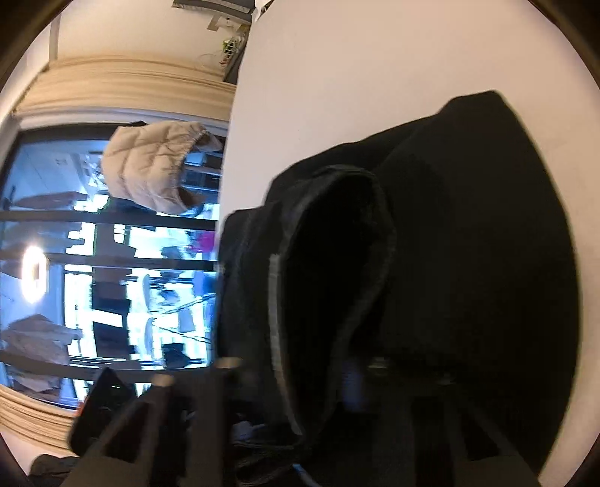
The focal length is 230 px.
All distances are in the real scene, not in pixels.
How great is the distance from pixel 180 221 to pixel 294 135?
1.320 m

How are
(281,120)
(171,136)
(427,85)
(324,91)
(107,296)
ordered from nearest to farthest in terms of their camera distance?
(427,85) < (324,91) < (281,120) < (171,136) < (107,296)

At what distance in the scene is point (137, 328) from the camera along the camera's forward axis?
1945mm

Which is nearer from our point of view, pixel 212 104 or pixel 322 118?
pixel 322 118

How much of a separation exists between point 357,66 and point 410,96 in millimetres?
75

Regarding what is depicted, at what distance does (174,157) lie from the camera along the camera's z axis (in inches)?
36.89

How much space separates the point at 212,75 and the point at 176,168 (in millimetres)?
989

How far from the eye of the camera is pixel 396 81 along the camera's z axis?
4.27 inches

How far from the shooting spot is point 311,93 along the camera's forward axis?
0.627ft

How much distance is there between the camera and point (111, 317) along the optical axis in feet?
5.785

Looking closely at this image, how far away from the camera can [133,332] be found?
190.8 centimetres

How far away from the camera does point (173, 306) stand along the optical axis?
87.56 inches

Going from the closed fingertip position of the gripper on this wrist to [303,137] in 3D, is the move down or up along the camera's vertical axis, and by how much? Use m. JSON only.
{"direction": "up", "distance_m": 0.151}

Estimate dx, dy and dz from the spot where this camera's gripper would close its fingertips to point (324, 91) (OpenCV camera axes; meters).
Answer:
(0.021, -0.193, 0.044)

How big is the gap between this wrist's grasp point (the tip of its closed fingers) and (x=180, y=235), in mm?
2572

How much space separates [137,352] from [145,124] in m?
2.232

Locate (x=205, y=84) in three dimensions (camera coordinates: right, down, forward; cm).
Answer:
(-67.7, -124.0, 117.9)

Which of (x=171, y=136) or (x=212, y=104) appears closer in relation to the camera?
(x=171, y=136)

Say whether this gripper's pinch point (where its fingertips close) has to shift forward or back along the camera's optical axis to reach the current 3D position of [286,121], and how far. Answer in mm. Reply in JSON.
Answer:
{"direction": "forward", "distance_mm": 99}

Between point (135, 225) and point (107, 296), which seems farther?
point (107, 296)

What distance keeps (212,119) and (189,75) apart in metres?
0.472

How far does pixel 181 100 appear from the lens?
112.8 centimetres

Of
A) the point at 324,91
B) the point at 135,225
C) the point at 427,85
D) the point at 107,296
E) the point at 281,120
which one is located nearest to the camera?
the point at 427,85

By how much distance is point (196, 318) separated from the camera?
7.729 ft

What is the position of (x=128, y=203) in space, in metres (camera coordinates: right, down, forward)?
(-1.066, -0.338, 1.103)

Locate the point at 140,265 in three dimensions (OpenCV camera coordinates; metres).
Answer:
(-1.002, 0.040, 1.188)

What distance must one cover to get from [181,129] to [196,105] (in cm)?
51.4
